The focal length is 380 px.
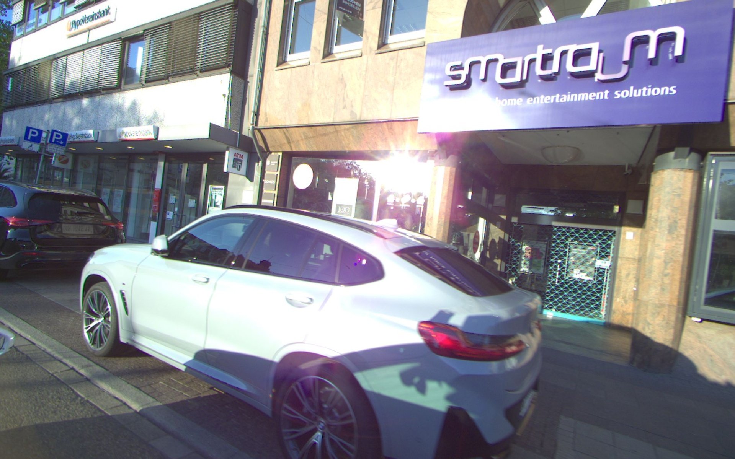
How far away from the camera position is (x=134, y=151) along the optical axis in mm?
12162

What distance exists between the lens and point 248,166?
32.3 feet

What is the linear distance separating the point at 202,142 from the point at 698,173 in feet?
31.6

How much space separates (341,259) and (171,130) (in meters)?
8.79

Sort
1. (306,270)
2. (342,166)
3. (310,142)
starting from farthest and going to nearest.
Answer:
(342,166) → (310,142) → (306,270)

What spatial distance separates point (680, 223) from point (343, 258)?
17.8 feet

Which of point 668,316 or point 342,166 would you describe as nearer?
point 668,316

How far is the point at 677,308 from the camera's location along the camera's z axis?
17.3ft

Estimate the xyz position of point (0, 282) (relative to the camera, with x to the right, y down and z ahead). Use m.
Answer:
(-6.07, 0.68, 6.21)

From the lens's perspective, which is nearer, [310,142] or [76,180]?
[310,142]

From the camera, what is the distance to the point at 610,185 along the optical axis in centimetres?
905

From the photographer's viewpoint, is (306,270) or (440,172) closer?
(306,270)

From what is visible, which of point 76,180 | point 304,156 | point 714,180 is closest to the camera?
point 714,180

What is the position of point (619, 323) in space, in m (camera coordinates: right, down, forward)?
(5.85, 1.89, 8.84)

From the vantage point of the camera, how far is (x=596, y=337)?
7554 mm

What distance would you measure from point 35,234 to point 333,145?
17.8 ft

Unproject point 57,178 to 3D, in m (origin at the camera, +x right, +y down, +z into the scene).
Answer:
(-13.56, -2.59, 16.44)

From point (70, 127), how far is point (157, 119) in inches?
230

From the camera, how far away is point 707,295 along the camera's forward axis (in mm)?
5168

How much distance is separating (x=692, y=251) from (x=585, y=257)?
4459 millimetres

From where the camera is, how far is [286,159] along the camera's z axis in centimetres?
944

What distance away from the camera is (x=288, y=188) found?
959cm

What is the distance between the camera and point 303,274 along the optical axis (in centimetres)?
257
